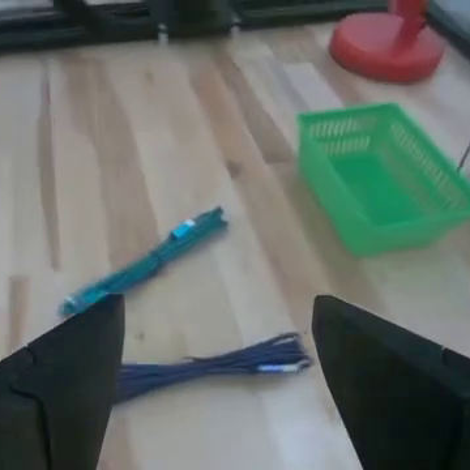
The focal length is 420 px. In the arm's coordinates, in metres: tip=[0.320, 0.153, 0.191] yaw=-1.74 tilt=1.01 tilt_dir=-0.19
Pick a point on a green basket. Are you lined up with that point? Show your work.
Green basket: pixel (388, 176)
Spot straight below the gripper: (185, 460)
Gap right in the image: about 0.215 m
Gap up in the image: about 0.268 m
Image right, in the arm's axes = (cos(yaw), sin(yaw)) = (cos(-1.74), sin(-1.74)) = (-0.168, -0.986)
Image up, in the arm's axes = (-sin(yaw), cos(yaw)) = (0.986, -0.168)
Move = gap right * image right + gap up * image up = 0.215 * (-0.168, -0.986) + 0.268 * (0.986, -0.168) = (0.228, -0.257) m
Target = tip + move = (0.320, 0.153) + (0.228, -0.257) = (0.548, -0.104) m
Length of the move = sqrt(0.228^2 + (-0.257)^2) = 0.344 m
Lined up (within 0.02 m)? 0.344 >= 0.02, so no
